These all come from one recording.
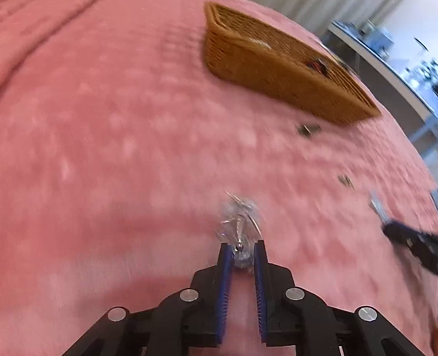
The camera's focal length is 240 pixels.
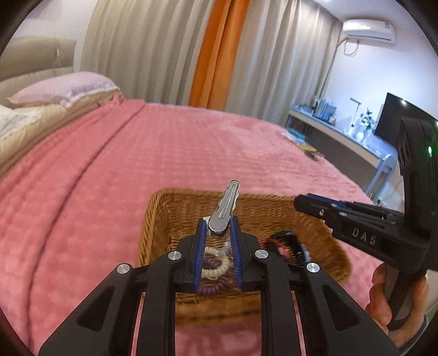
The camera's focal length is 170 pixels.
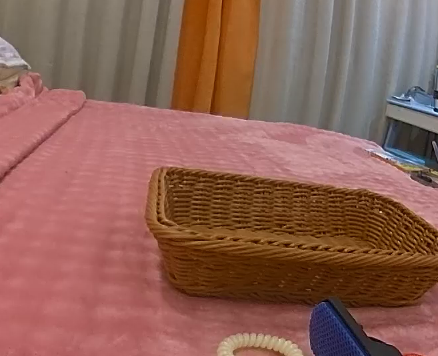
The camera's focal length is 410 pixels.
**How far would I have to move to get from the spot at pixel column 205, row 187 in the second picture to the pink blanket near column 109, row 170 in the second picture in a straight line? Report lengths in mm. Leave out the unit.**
233

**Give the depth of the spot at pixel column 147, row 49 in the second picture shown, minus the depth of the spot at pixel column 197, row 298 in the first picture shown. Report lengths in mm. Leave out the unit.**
1139

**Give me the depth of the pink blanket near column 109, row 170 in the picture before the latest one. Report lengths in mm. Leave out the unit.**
337

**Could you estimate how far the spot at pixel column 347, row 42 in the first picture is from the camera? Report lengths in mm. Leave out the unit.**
1566

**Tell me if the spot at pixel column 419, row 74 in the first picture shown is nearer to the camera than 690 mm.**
no

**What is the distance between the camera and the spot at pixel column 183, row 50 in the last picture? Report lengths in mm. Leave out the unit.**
2027

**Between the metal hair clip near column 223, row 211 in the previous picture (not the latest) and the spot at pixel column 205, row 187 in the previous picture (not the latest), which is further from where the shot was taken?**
spot at pixel column 205, row 187 in the previous picture (not the latest)

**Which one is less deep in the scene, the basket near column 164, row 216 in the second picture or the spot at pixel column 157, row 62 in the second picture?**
basket near column 164, row 216 in the second picture

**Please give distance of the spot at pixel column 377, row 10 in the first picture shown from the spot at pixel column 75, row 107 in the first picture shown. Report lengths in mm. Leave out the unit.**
2803

